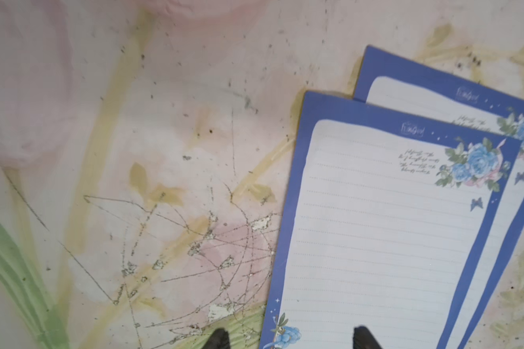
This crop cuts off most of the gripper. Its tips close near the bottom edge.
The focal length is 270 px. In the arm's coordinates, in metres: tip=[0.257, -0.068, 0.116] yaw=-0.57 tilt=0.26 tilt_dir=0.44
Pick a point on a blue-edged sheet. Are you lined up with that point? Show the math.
Blue-edged sheet: pixel (398, 183)
Where the gripper would land: (271, 230)
Offset right in the picture ≈ 0.093 m
Offset up in the picture ≈ 0.030 m
Picture right, in the arm's axes = (cos(yaw), sin(yaw)) = (cos(-0.57), sin(-0.57)) = (0.842, -0.540)
Picture up, in the arm's axes = (-sin(yaw), cos(yaw)) = (0.540, 0.842)
Move = offset right × picture right + offset up × picture up = 0.093 × (0.842, -0.540) + 0.030 × (0.540, 0.842) = (0.095, -0.025) m
New position = tip + move = (0.257, -0.068) + (0.095, -0.025) = (0.352, -0.093) m
Distance to move = √(0.095² + (-0.025)²) = 0.098 m
Lined up (within 0.02 m)? 0.098 ≥ 0.02, so no
